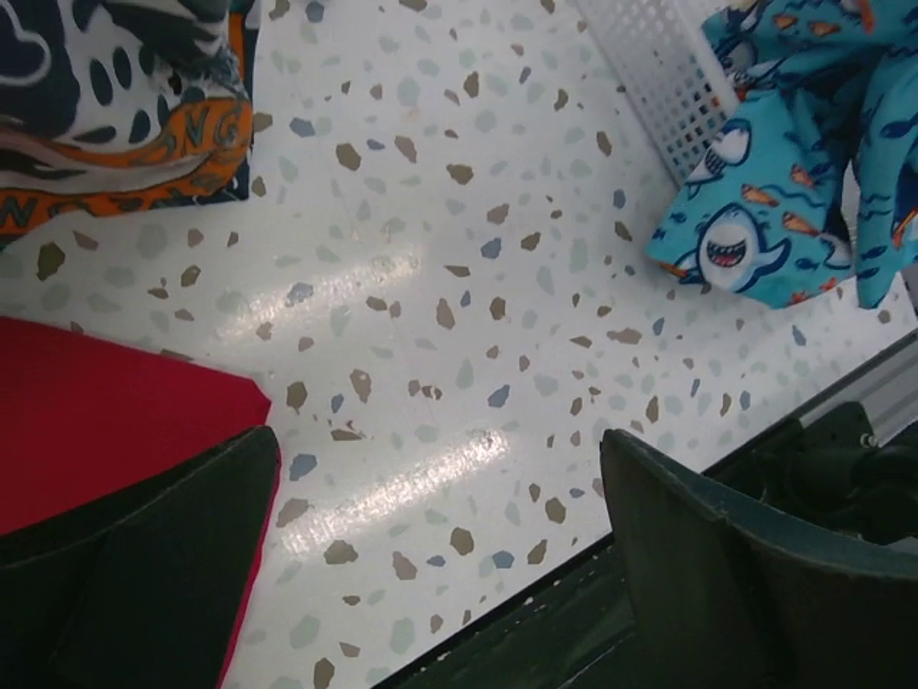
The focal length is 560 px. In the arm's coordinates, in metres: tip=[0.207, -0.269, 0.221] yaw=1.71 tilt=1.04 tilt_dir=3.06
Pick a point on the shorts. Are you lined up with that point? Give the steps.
Shorts: at (803, 172)
Going straight down, the gripper lands at: (332, 439)
Gap right in the picture ≈ 0.261 m
Gap up in the picture ≈ 0.161 m
Picture right, in the arm's axes = (cos(yaw), sin(yaw)) = (cos(1.71), sin(1.71)) = (-0.139, 0.990)
Picture up, in the arm's axes = (-sin(yaw), cos(yaw)) = (-0.990, -0.139)
Move = gap right · picture right + gap up · picture up = 0.261 · (-0.139, 0.990) + 0.161 · (-0.990, -0.139) = (-0.196, 0.236) m
New position = tip + move = (0.207, -0.269) + (-0.196, 0.236) = (0.011, -0.033) m
Length of the move = √((-0.196)² + 0.236²) = 0.307 m
Lined up (within 0.02 m)? 0.307 ≥ 0.02, so no
